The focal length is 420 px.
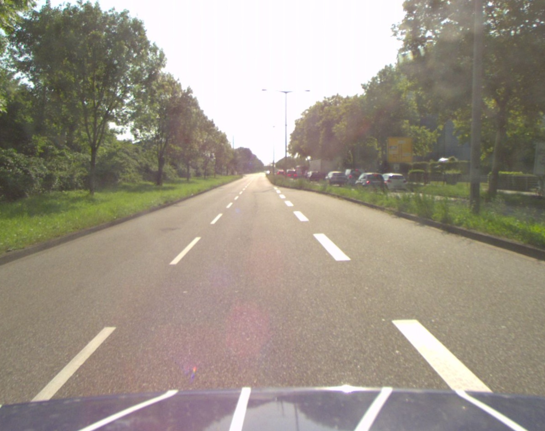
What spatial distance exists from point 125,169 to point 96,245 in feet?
85.3

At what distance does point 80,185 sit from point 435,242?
2131cm

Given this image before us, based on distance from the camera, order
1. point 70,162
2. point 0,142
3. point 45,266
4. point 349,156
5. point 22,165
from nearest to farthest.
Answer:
point 45,266 → point 22,165 → point 0,142 → point 70,162 → point 349,156

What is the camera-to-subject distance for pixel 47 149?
23509mm

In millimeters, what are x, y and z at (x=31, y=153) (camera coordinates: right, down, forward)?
(-14207, -3605, 23350)

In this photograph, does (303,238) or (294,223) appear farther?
(294,223)

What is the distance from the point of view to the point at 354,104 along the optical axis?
47822mm

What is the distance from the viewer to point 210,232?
11967mm

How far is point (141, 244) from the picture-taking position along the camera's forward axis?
10.0 metres

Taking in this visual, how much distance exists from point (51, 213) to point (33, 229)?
2.75 metres

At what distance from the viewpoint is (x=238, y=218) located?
1540 cm

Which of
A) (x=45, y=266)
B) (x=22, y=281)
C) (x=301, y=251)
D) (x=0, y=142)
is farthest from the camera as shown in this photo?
(x=0, y=142)

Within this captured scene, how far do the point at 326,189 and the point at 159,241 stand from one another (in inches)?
762

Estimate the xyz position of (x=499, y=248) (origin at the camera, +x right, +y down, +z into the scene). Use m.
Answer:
(4.18, 0.57, 8.12)

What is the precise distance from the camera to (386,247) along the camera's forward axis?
9.06m

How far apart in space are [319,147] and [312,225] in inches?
2655

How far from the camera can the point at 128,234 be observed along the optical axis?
38.6ft

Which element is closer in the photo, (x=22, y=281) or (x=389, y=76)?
(x=22, y=281)

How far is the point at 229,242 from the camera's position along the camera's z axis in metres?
10.3

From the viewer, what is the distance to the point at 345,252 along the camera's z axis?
338 inches

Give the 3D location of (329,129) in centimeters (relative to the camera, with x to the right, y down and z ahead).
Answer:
(850, -1317, 6308)

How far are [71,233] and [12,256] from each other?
2.87 meters

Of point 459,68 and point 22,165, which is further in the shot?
point 459,68
